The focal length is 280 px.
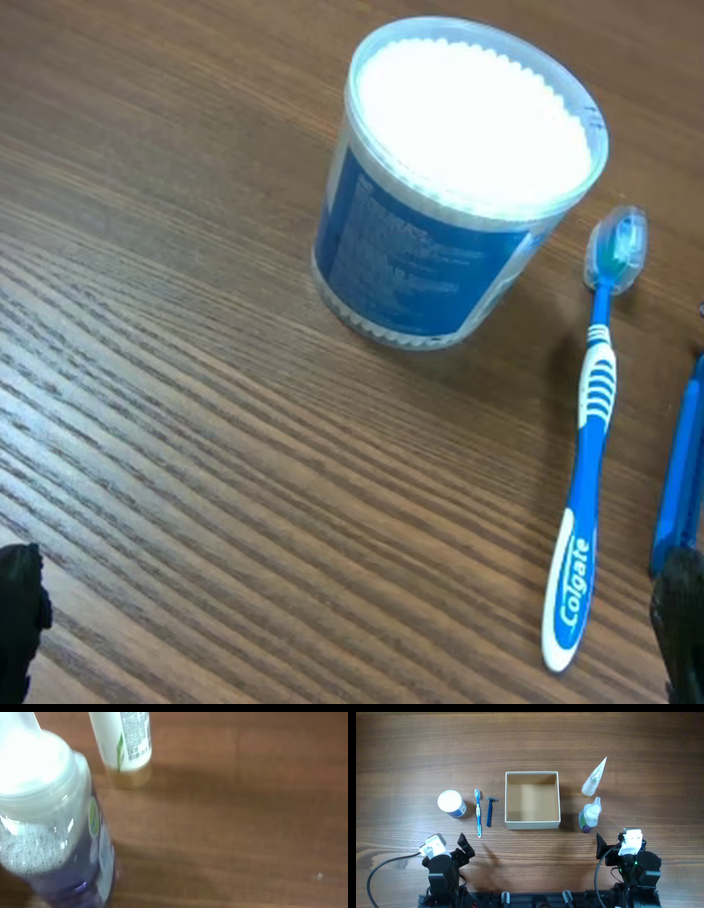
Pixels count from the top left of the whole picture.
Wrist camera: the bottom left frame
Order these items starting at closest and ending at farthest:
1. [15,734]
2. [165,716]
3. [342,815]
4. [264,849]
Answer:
[15,734]
[264,849]
[342,815]
[165,716]

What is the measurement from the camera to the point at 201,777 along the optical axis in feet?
0.959

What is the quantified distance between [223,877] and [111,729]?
0.150 m

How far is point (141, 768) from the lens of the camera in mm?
268

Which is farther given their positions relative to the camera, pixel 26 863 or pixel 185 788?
pixel 185 788

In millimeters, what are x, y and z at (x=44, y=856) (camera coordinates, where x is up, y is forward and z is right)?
(-21, 122, -60)

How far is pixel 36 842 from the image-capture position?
0.122 meters

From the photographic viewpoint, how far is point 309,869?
8.94 inches

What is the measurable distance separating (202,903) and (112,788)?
5.73 inches

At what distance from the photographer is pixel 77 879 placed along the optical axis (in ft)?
0.466

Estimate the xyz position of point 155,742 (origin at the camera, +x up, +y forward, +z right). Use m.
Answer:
(0.078, 0.329, -0.023)

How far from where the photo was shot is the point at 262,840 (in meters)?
0.245

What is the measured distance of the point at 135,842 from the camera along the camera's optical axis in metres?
0.242

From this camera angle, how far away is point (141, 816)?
0.260 m

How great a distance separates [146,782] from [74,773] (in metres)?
0.161

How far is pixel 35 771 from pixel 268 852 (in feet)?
0.634

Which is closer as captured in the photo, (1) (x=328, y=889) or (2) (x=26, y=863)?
(2) (x=26, y=863)
